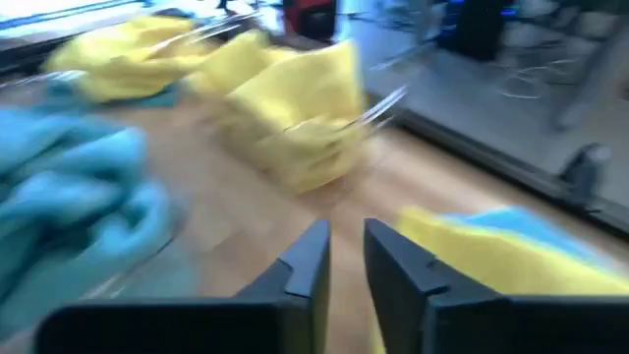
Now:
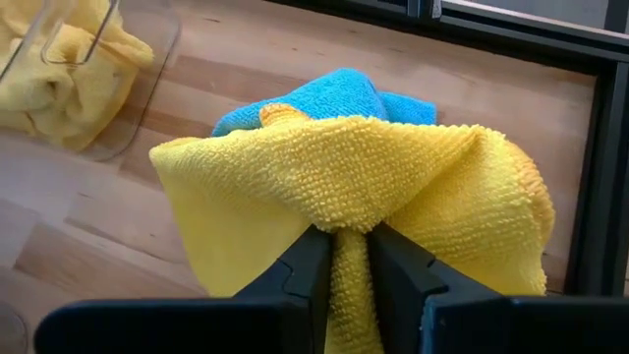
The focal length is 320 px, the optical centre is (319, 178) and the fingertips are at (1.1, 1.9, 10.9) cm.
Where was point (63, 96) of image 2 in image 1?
[328, 154]
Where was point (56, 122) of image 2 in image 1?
[309, 166]
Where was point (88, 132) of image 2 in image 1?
[322, 179]
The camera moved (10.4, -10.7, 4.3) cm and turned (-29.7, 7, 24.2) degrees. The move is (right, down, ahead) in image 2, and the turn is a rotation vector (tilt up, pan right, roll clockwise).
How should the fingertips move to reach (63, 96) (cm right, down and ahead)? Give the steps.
Match in image 1: (328, 154)
Lens distortion: small
Corrected for the turn = (328, 154) rotated by (29.7, -7, -24.2) degrees = (234, -25)
Shift in x = 234 − 63 = 171 px
Pixels from centre = 234 − 319 = -85 px
Depth = (focal length × move right − pixels from centre × move ahead) / shift = (320 × 10.4 − (-85) × 4.3) / 171 = (3328 − (-365.5)) / 171 = 3693.5 / 171 = 21.6 cm
Right of the camera ≈ -17.5 cm
Down from the camera ≈ -5.6 cm
Offset = (right, down, depth) − fingertips = (-17.5, -5.6, 21.6) − (1.1, 1.9, 10.9) = (-18.6, -7.5, 10.7) cm
Between the fingers? no
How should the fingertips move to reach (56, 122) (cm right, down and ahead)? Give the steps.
Match in image 1: (309, 166)
Lens distortion: small
Corrected for the turn = (309, 166) rotated by (29.7, -7, -24.2) degrees = (220, 0)
Shift in x = 220 − 56 = 164 px
Pixels from centre = 220 − 319 = -99 px
Depth = (focal length × move right − pixels from centre × move ahead) / shift = (320 × 10.4 − (-99) × 4.3) / 164 = (3328 − (-425.7)) / 164 = 3753.7 / 164 = 22.9 cm
Right of the camera ≈ -19.1 cm
Down from the camera ≈ -4.0 cm
Offset = (right, down, depth) − fingertips = (-19.1, -4.0, 22.9) − (1.1, 1.9, 10.9) = (-20.2, -5.9, 12.0) cm
Between the fingers? no
